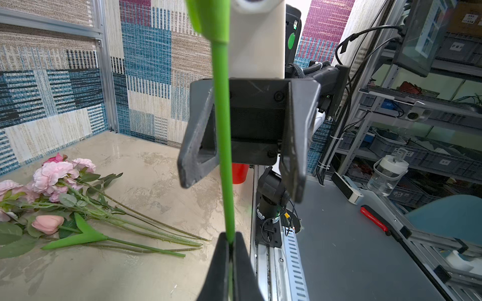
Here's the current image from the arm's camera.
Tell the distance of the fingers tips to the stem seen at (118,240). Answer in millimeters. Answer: 412 mm
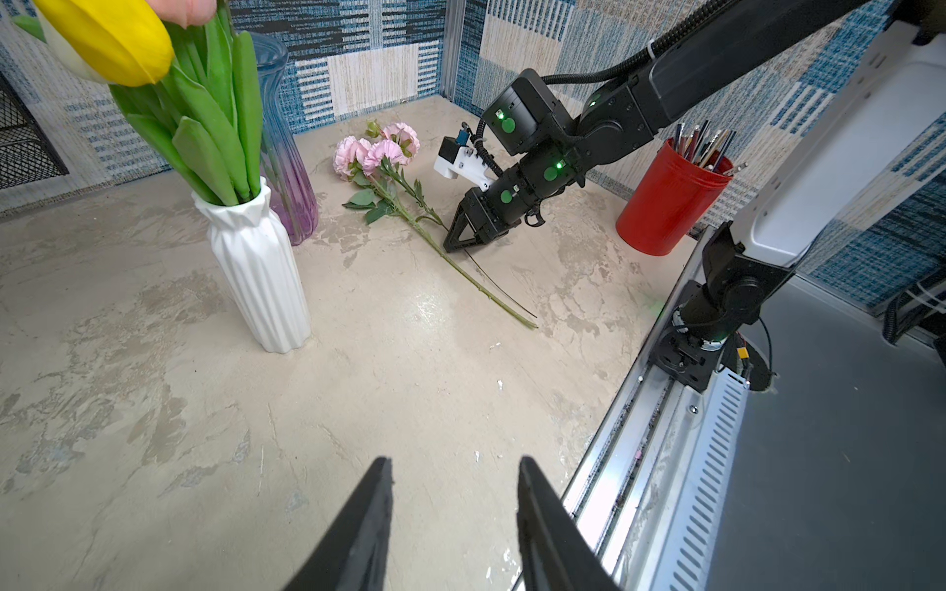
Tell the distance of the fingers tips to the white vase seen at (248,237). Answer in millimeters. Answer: 250 mm
